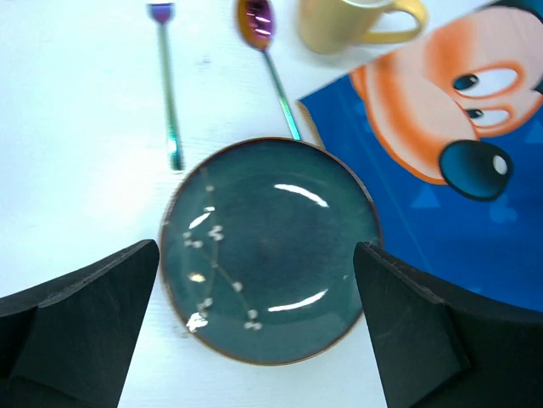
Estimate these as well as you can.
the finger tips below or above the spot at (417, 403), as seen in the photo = above
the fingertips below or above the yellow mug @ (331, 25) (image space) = below
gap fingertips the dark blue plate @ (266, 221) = 7.1 inches
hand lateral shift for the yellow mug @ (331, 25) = 2.3 inches to the right
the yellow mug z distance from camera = 11.4 inches
